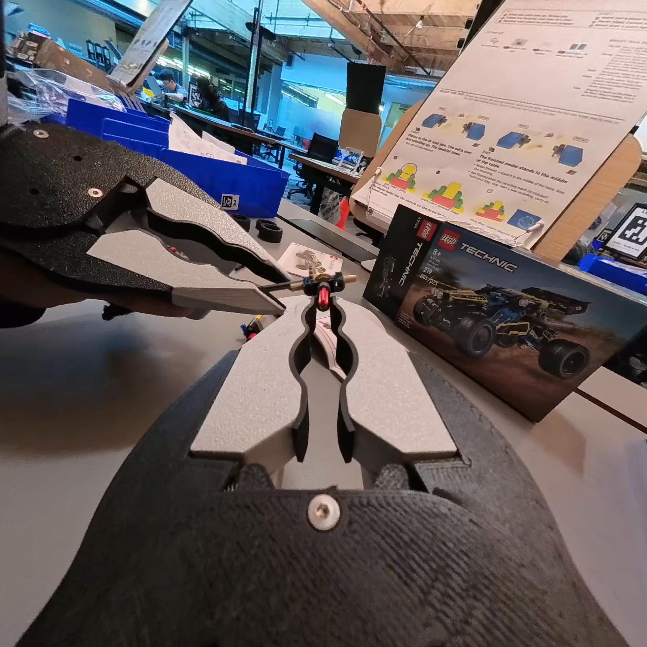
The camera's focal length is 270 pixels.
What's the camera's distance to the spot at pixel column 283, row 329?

The camera is 11 centimetres from the spot at pixel column 283, row 329.

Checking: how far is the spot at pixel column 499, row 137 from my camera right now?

Looks like 40 centimetres.

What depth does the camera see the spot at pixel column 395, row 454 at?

Approximately 6 centimetres.

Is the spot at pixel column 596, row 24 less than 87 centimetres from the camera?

yes

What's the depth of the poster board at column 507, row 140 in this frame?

Somewhere near 39 centimetres.

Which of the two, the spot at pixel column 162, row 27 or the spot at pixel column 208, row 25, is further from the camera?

The spot at pixel column 208, row 25 is more distant.

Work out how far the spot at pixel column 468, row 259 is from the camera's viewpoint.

Its depth is about 30 centimetres.

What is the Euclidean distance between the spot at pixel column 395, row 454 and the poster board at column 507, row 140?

The distance is about 51 centimetres.

